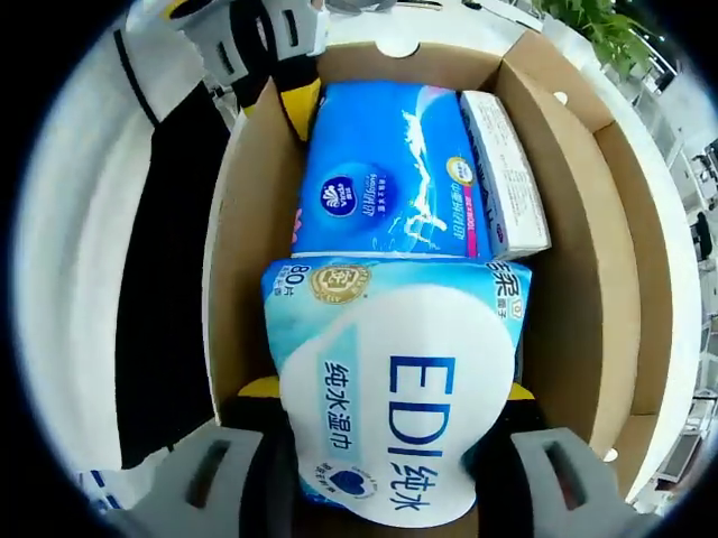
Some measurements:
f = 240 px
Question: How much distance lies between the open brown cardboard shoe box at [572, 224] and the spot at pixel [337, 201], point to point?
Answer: 11.4 cm

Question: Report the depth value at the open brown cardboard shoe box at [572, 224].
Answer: 8.3 cm

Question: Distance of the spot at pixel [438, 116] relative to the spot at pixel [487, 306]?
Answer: 12.0 cm

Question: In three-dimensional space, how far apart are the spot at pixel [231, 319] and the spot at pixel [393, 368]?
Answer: 6.4 cm

